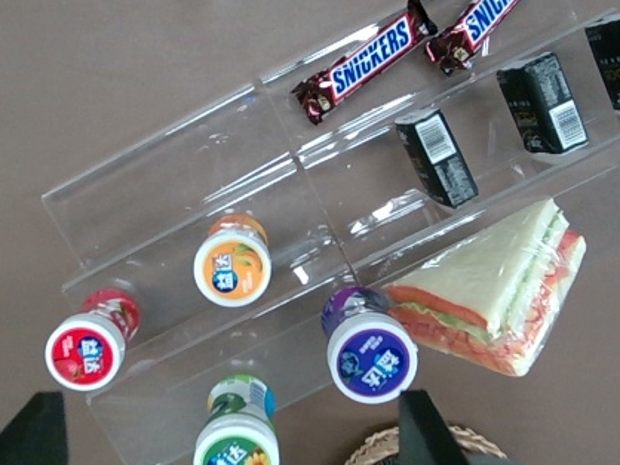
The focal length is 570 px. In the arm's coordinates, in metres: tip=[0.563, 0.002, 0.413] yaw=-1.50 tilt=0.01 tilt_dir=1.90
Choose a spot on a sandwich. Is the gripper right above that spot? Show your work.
Sandwich: pixel (482, 302)
Going straight down, the gripper lands at: (270, 199)
Gap right in the picture ≈ 0.129 m
Gap up in the picture ≈ -0.033 m
Picture right, in the arm's axes = (cos(yaw), sin(yaw)) = (cos(-1.50), sin(-1.50)) = (0.071, -0.997)
Picture up, in the arm's axes = (-sin(yaw), cos(yaw)) = (0.997, 0.071)
Move = gap right × picture right + gap up × picture up = 0.129 × (0.071, -0.997) + (-0.033) × (0.997, 0.071) = (-0.024, -0.131) m
New position = tip + move = (0.563, 0.002) + (-0.024, -0.131) = (0.539, -0.129) m
Distance to move = √((-0.024)² + (-0.131)²) = 0.133 m
Lined up (within 0.02 m)? 0.133 ≥ 0.02, so no
